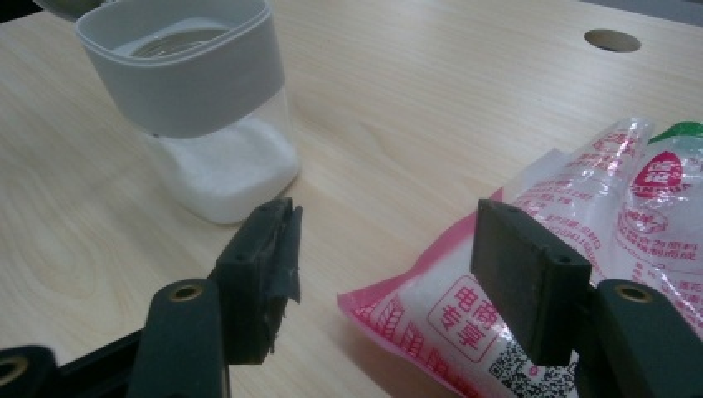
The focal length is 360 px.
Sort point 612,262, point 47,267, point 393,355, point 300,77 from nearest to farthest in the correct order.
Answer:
point 612,262 → point 393,355 → point 47,267 → point 300,77

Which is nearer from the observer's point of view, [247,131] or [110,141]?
[247,131]

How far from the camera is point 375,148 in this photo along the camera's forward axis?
25.8 cm

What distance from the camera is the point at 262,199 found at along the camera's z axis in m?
0.217

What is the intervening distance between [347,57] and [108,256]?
258mm

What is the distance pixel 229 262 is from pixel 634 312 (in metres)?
0.070

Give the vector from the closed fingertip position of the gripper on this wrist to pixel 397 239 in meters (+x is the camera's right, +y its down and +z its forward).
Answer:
(0.017, 0.016, 0.094)

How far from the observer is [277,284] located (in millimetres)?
77

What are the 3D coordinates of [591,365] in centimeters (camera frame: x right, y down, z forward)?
(4.3, 3.0, 6.4)

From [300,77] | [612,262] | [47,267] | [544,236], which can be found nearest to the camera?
[544,236]

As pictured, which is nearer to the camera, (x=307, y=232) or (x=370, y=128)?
(x=307, y=232)

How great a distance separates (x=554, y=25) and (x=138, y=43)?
395mm

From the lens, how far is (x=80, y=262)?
0.203 meters

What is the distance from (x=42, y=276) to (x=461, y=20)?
0.424 metres

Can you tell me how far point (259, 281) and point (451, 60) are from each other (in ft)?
1.065

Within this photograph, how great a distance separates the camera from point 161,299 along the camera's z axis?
6.3 centimetres

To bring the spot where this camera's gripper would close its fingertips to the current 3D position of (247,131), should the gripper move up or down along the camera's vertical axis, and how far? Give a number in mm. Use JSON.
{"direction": "up", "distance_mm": 41}

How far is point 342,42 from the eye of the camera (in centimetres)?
36.5

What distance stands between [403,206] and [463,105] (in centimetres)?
11.9

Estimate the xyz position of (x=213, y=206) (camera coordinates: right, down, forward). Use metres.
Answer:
(-0.078, 0.004, 0.204)

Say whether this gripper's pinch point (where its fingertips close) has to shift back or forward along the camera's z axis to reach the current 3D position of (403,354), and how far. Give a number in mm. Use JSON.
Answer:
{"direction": "forward", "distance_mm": 31}

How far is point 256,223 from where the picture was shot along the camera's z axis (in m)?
0.085

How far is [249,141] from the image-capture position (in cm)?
18.8

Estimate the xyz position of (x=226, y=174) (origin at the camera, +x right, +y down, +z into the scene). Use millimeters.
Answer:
(-66, -13, 191)

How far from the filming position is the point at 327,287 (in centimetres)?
18.8

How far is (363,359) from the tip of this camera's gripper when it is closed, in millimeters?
84

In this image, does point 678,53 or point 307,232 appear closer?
point 307,232
